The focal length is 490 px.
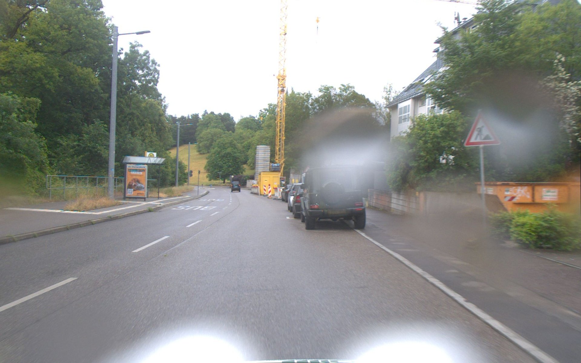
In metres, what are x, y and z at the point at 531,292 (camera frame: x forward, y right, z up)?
(6.52, 3.15, -1.44)

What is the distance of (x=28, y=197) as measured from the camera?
897 inches

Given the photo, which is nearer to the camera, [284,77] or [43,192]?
[43,192]

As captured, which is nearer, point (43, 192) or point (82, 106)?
point (43, 192)

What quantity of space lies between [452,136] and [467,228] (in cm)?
398

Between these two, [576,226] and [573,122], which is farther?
[573,122]

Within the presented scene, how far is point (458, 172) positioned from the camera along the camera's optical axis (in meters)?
19.7

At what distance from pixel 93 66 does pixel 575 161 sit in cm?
4292

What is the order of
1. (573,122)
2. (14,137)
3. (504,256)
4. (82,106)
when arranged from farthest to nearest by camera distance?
(82,106), (14,137), (573,122), (504,256)

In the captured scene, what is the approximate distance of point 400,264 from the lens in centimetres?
919

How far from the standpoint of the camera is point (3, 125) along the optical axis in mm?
24739

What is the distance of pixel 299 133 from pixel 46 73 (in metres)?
46.2

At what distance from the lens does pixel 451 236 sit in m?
13.4

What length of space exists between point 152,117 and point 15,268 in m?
43.3

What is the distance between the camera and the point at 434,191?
18.5 m

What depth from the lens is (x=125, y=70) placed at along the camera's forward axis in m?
45.9

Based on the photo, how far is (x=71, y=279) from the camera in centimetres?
767

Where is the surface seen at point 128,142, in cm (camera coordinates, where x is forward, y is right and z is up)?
(4318, -1471, 308)

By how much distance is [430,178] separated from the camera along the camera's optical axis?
18818 millimetres

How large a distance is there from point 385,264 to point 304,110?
69.1 metres

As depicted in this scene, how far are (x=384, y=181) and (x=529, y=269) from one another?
18.3m

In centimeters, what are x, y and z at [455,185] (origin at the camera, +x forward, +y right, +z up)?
(1847, 605, -27)

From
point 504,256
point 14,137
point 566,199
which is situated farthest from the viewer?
point 14,137
